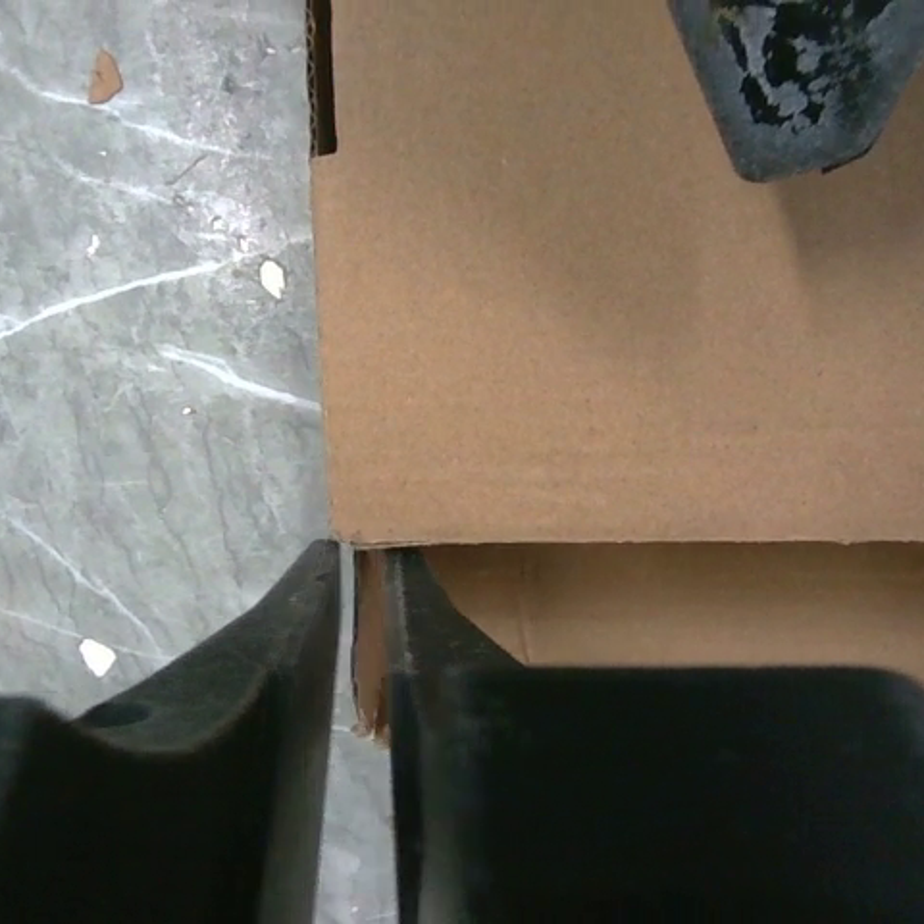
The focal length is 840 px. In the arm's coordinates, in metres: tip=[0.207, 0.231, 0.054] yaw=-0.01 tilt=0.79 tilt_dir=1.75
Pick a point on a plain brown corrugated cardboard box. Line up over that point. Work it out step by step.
Plain brown corrugated cardboard box: pixel (803, 399)
Spot straight below the gripper: (412, 519)
Gap right in the image: about 0.067 m
Gap up in the image: about 0.030 m
Image right, in the arm's axes = (cos(yaw), sin(yaw)) = (cos(-0.01), sin(-0.01)) = (1.000, -0.010)
Image up, in the arm's axes = (-sin(yaw), cos(yaw)) = (0.010, 1.000)
Move = gap right * image right + gap up * image up = 0.067 * (1.000, -0.010) + 0.030 * (0.010, 1.000) = (0.067, 0.029) m
New position = tip + move = (0.207, 0.231) + (0.067, 0.029) = (0.274, 0.260) m
Distance to move = sqrt(0.067^2 + 0.029^2) = 0.073 m
Lined up to begin with (within 0.02 m)? 0.073 >= 0.02, so no
